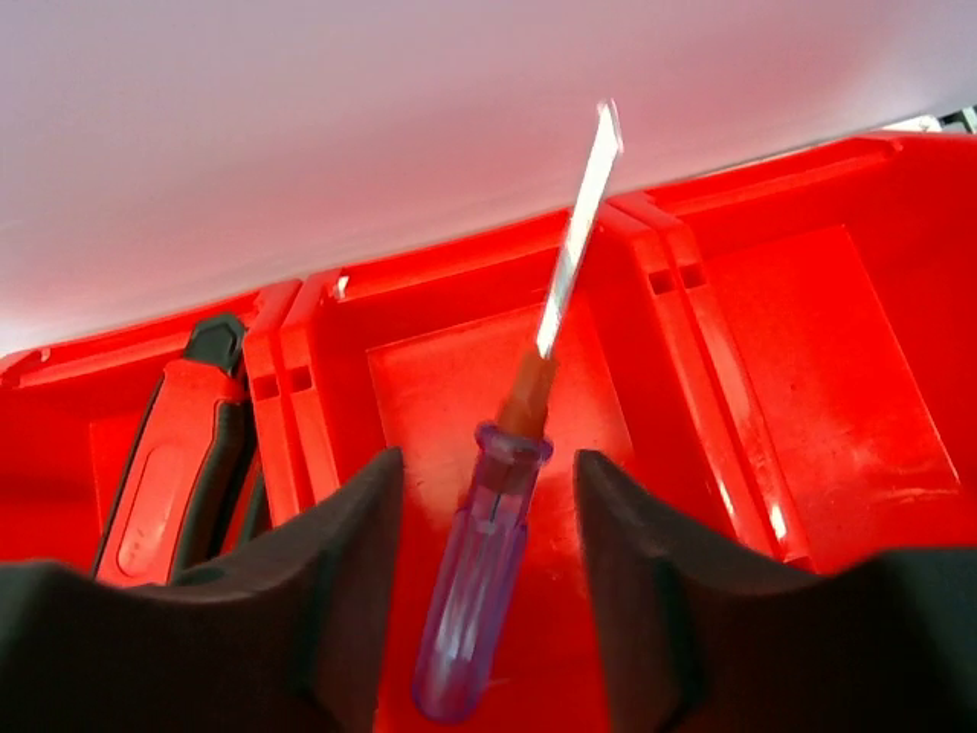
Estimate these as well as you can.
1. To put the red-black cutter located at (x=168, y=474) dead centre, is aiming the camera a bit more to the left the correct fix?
yes
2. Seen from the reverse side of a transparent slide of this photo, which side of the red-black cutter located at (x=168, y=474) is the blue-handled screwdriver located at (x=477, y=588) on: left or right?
left
